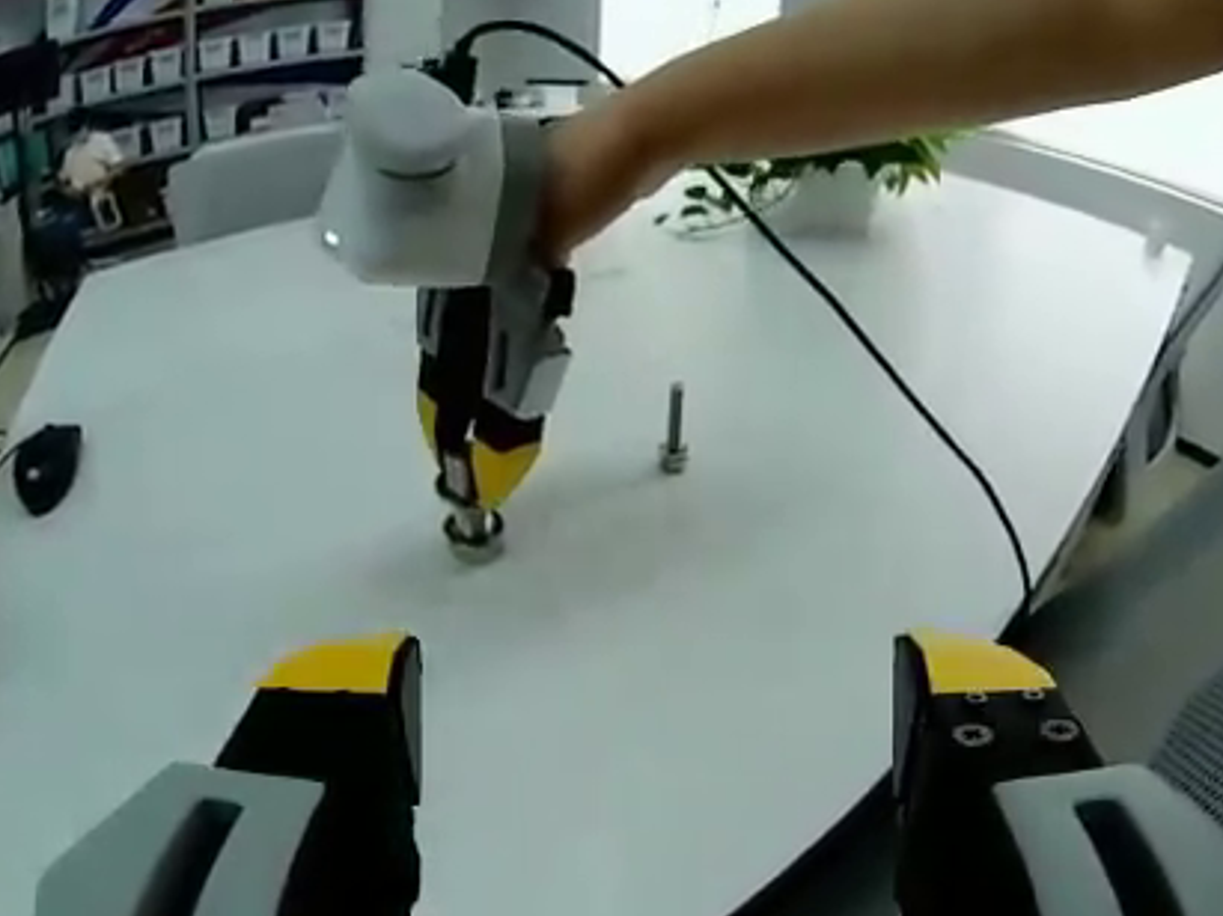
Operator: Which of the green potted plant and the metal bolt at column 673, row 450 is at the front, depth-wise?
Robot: the metal bolt
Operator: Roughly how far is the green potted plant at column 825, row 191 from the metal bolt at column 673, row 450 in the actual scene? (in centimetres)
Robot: 69.7 centimetres
